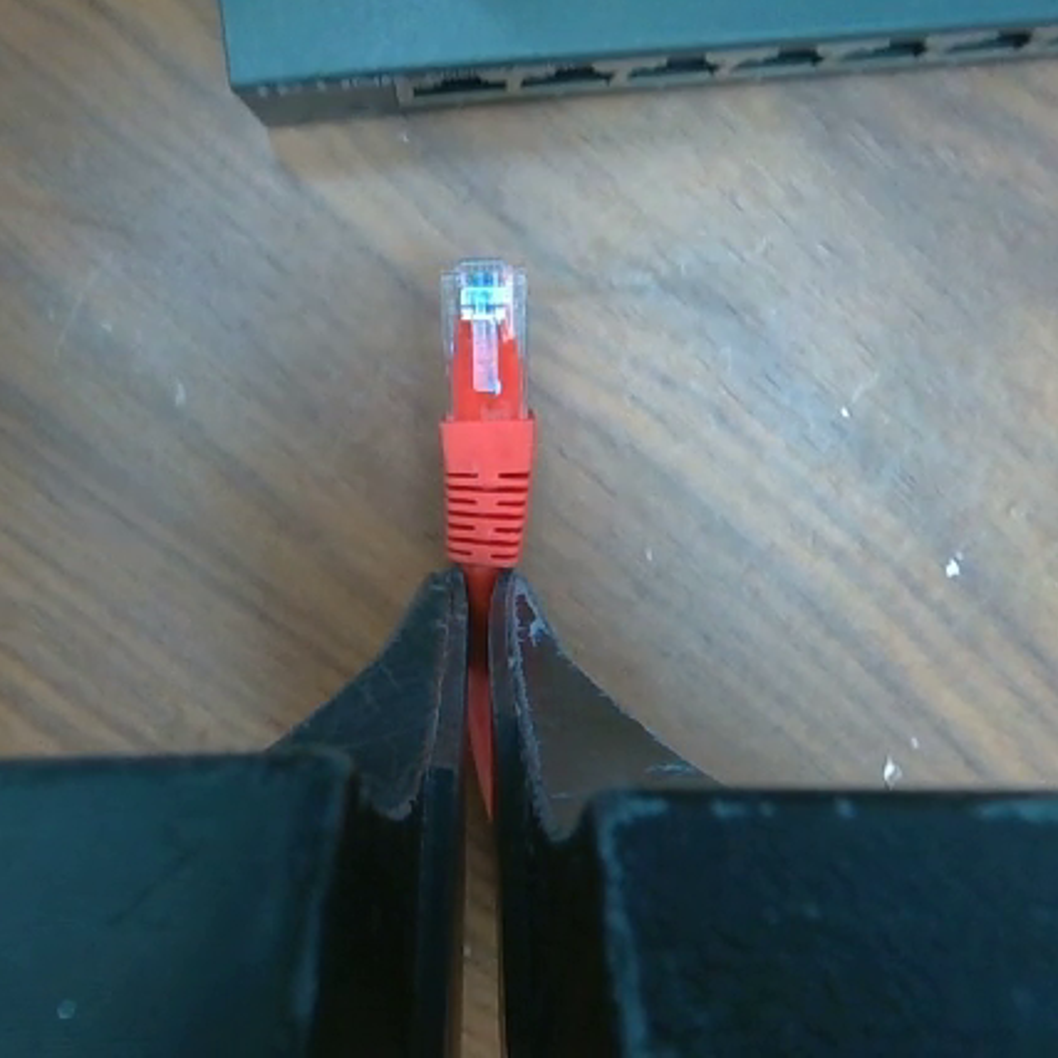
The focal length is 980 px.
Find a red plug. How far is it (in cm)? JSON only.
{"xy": [486, 432], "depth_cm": 13.1}
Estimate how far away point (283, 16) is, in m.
0.115
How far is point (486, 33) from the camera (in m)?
0.116
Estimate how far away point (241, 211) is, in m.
0.144
